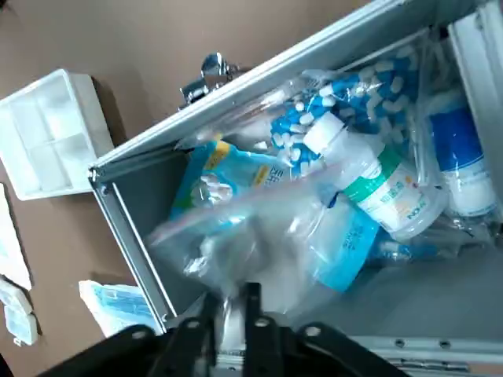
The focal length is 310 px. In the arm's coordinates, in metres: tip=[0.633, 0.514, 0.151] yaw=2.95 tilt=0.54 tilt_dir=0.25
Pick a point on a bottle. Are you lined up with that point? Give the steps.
Bottle: at (378, 181)
Going straight down, the gripper lands at: (257, 271)
Offset right in the image: about 0.052 m
Offset up in the image: about 0.043 m
Image right, in the arm's axes = (cos(yaw), sin(yaw)) = (cos(2.95), sin(2.95)) = (-0.982, 0.190)
Image up, in the arm's axes = (-sin(yaw), cos(yaw)) = (-0.190, -0.982)
Move = offset right * image right + offset up * image up = 0.052 * (-0.982, 0.190) + 0.043 * (-0.190, -0.982) = (-0.059, -0.032) m
Target = tip + move = (0.633, 0.514) + (-0.059, -0.032) = (0.574, 0.482) m
Distance to move = sqrt((-0.059)^2 + (-0.032)^2) = 0.067 m
Lined up (within 0.02 m)? 0.067 >= 0.02, so no
